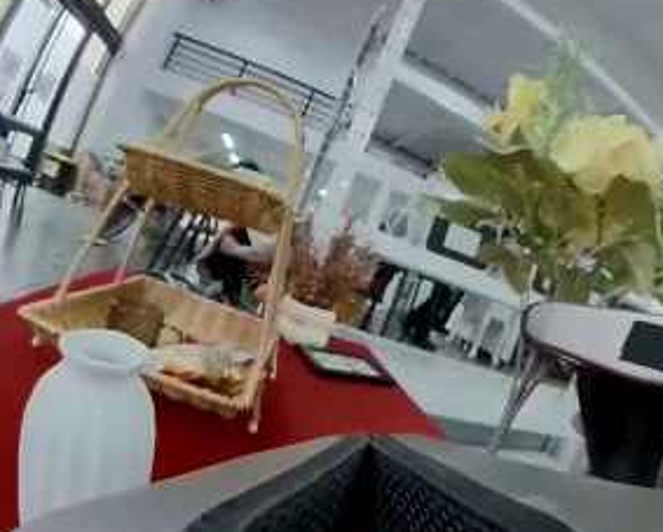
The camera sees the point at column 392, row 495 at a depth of 0.09 meters.
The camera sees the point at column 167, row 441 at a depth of 0.26 meters.
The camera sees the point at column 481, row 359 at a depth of 3.91 meters.
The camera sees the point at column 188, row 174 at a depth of 0.29 meters.
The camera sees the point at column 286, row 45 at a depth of 5.58 meters.
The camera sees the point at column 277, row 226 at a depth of 0.35 meters.
